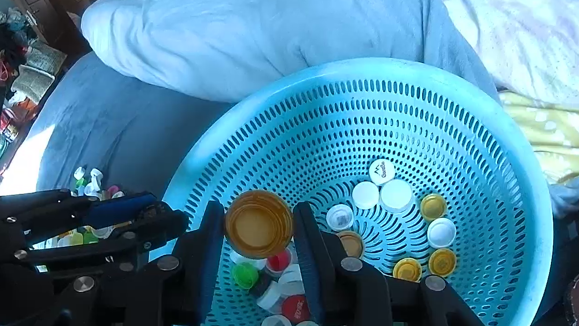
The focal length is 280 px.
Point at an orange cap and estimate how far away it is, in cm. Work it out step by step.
Location: (258, 224)
Endpoints: (259, 189), (259, 259)
Span in the image = 259 - 189 = 70 px
Physical span ~ 3.0 cm
Depth = focal length * physical span / span in the image = 280 * 3.0 / 70 = 12.0 cm
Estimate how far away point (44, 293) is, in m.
0.074
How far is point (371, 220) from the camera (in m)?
0.286
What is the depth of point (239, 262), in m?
0.294
